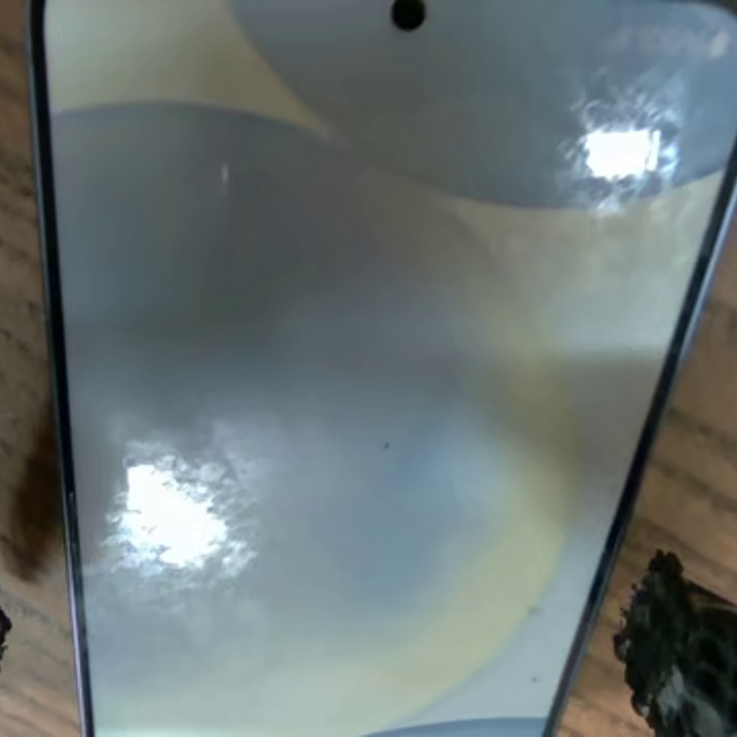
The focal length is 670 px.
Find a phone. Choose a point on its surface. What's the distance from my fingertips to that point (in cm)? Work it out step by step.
Where the fingertips would meet: at (318, 605), depth ≈ 9.5 cm
Phone: at (389, 197), depth ≈ 7.0 cm
Forward = object depth - fingertip depth = 7.0 - 9.5 = -2.5 cm
Right of the fingertips ≈ 0.8 cm
Down from the fingertips ≈ -5.2 cm
Total distance = √(forward² + right² + down²) = √((-2.5)² + 0.8² + (-5.2)²) = 5.8 cm
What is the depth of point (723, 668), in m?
0.076
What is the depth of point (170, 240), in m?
0.072
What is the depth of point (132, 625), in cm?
9.5
